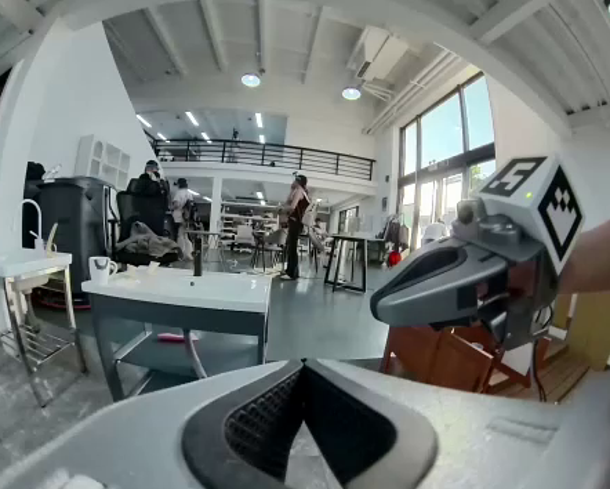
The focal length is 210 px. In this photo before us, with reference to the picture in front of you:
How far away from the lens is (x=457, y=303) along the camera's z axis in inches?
4.99

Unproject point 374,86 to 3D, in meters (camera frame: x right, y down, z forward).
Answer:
(2.010, -4.664, 5.186)

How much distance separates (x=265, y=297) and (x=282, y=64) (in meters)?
7.57

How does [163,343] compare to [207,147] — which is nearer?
[163,343]

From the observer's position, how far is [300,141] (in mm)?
6505

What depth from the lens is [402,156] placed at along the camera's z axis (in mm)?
5923

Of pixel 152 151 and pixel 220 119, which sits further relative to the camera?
pixel 220 119

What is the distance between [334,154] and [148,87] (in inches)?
265.77

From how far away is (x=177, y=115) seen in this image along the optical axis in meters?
5.82

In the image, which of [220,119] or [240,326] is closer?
[240,326]

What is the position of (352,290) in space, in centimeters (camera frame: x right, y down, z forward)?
(67.3, 65.2, 285.8)

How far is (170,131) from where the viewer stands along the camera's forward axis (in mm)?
6042

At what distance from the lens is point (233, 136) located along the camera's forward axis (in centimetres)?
640.0

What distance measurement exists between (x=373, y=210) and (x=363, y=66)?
427.4 cm

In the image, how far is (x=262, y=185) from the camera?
266.56 inches

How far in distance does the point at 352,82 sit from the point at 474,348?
305.84 inches

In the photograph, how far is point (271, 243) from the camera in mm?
3844
